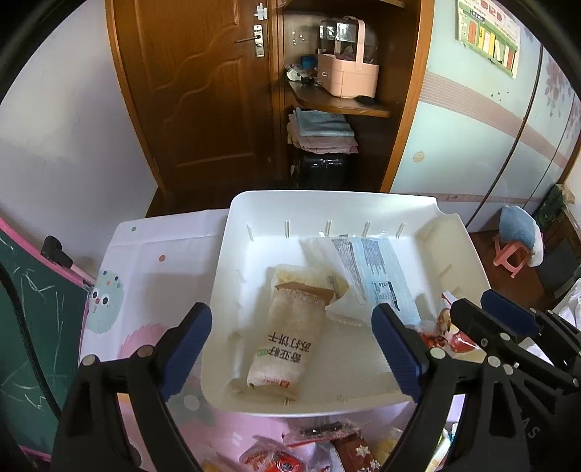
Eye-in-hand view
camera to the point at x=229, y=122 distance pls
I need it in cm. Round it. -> Depth: 111 centimeters.
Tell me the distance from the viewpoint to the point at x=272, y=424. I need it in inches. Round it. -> It's 7 inches away.
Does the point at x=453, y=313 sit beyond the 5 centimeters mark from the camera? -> Yes.
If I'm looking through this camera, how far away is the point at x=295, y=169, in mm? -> The depth is 1092 millimeters.
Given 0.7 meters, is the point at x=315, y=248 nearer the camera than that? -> Yes.
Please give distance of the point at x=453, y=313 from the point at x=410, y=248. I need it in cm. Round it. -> Looks like 24 centimeters.
